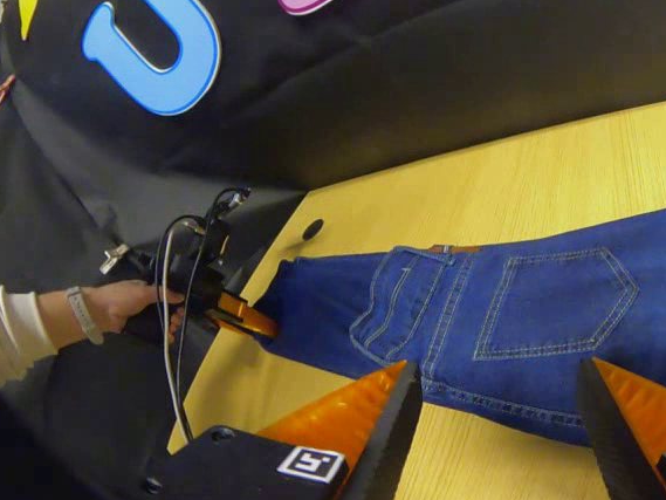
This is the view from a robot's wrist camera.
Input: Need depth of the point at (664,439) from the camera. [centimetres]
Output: 6.0
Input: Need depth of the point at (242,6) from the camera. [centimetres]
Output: 36.0
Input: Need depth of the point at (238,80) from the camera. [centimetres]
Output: 48.4
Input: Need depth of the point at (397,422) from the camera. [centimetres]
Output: 11.2
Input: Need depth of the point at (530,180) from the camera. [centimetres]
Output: 36.3
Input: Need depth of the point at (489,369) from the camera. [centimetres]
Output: 25.3
